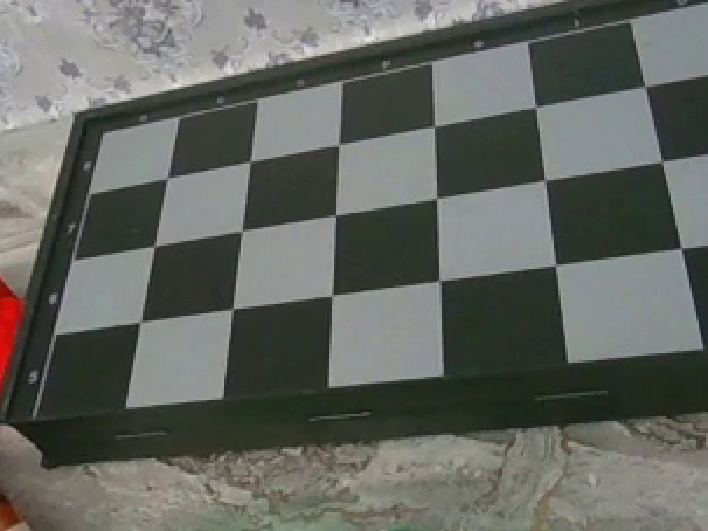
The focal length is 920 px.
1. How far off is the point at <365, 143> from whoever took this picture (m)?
0.391 meters or so.
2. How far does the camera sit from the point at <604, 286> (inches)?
Approximately 12.6 inches.
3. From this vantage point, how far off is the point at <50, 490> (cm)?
I'd say 36.8 centimeters.
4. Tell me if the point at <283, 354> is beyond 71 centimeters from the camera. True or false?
False
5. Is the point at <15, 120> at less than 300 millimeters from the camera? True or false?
False
